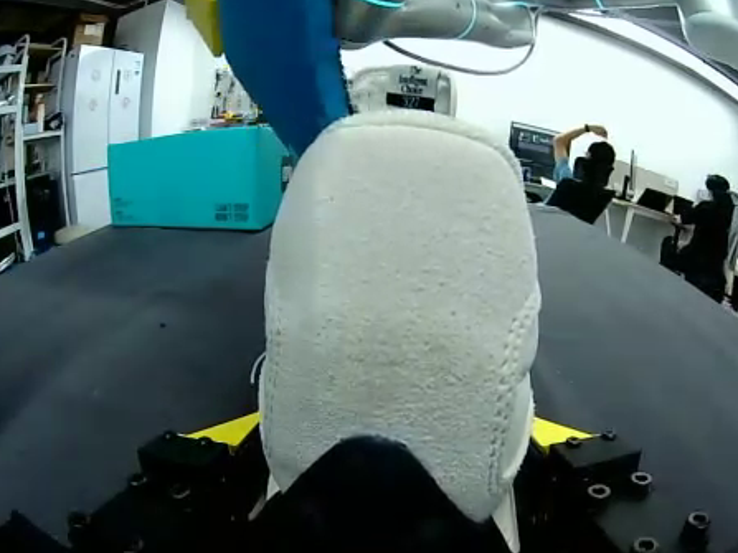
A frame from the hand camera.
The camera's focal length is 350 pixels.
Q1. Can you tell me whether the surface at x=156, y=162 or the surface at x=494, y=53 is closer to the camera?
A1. the surface at x=156, y=162

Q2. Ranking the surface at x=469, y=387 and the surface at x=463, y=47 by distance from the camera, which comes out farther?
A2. the surface at x=463, y=47

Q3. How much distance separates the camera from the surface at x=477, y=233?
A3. approximately 6.6 cm

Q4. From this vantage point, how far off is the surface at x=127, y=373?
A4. approximately 16.1 cm

